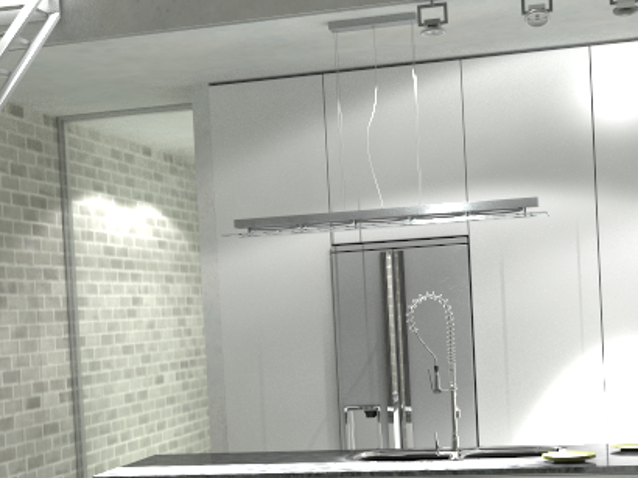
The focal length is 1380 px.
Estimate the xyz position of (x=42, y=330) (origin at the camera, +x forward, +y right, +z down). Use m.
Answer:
(8.36, -1.69, 0.56)

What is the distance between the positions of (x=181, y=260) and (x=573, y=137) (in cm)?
255

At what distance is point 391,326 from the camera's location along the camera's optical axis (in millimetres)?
7651

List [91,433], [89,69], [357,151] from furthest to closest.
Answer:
[91,433]
[357,151]
[89,69]

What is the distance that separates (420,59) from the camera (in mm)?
7733

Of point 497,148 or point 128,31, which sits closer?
point 128,31

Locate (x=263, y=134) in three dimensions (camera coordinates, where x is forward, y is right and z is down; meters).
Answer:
(7.90, -0.32, -0.59)

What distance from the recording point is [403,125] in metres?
7.74

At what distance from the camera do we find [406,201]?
25.3 ft

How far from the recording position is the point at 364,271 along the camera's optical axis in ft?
25.3

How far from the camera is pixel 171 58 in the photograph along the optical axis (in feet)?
23.5

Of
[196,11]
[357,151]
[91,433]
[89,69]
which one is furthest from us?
[91,433]

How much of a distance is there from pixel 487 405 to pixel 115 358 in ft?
8.15

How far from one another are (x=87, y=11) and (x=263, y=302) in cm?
209

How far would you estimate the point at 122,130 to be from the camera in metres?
8.76

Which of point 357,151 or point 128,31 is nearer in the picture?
point 128,31

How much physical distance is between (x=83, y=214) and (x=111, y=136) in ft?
1.72

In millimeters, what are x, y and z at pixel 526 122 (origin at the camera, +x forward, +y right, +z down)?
(7611, 1102, -615)

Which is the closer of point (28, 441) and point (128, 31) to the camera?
point (128, 31)

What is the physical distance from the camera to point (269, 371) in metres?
7.84

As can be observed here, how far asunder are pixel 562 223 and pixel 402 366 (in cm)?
114

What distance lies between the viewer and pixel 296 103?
7.87m

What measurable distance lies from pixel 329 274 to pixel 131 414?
1781mm
